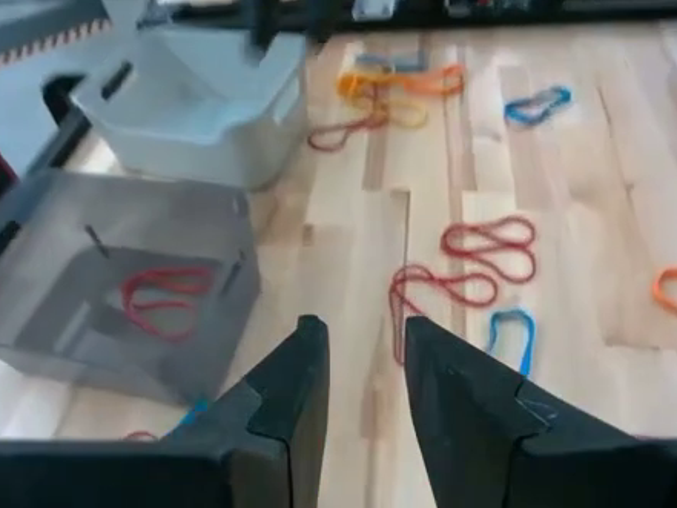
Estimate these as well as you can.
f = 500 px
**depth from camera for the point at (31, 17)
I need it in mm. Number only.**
2918

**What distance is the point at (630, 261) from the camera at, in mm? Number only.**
370

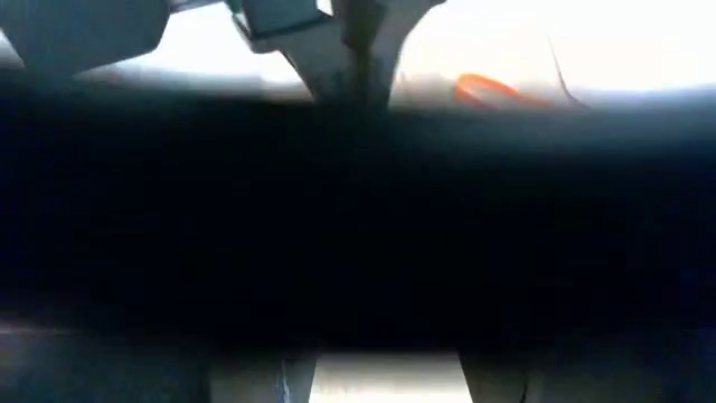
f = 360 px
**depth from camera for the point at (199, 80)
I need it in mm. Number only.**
249

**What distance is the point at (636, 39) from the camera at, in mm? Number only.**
289

